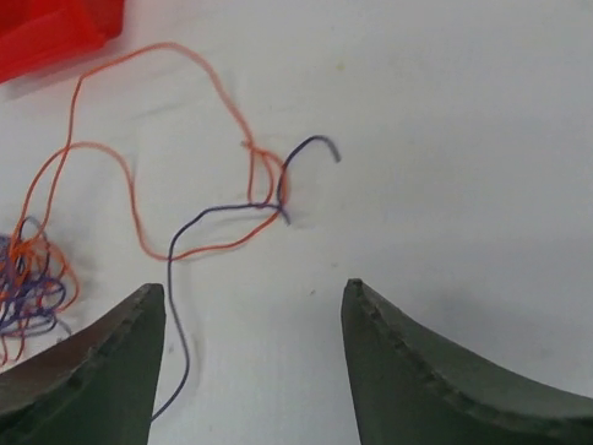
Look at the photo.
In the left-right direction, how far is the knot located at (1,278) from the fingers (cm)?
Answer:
Left by 16cm.
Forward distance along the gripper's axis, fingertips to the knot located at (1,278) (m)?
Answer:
0.11m.
